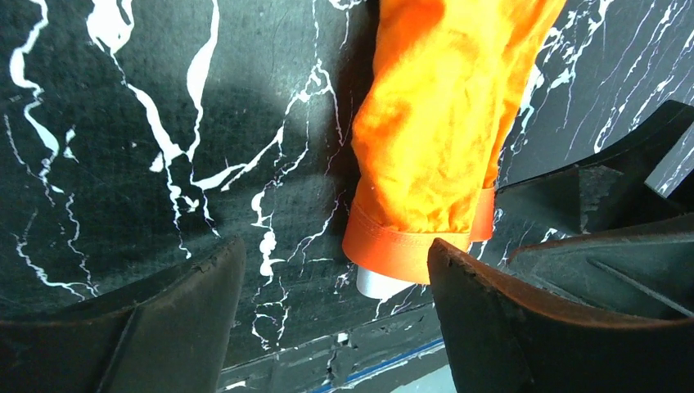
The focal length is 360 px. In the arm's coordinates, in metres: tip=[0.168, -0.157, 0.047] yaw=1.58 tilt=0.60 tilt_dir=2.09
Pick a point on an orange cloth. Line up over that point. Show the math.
Orange cloth: at (456, 45)
Spot straight below the gripper: (300, 202)
Offset right in the image ≈ 0.055 m
Offset up in the image ≈ 0.072 m
Image right, in the arm's axes = (cos(yaw), sin(yaw)) = (cos(1.58), sin(1.58)) = (-0.009, 1.000)
Image up, in the arm's axes = (-sin(yaw), cos(yaw)) = (-1.000, -0.009)
Move = offset right × image right + offset up × image up = 0.055 × (-0.009, 1.000) + 0.072 × (-1.000, -0.009) = (-0.072, 0.054) m
New position = tip + move = (0.168, -0.157) + (-0.072, 0.054) = (0.096, -0.103) m
Distance to move = √((-0.072)² + 0.054²) = 0.090 m
Lined up before the move (within 0.02 m)? 0.090 ≥ 0.02, so no
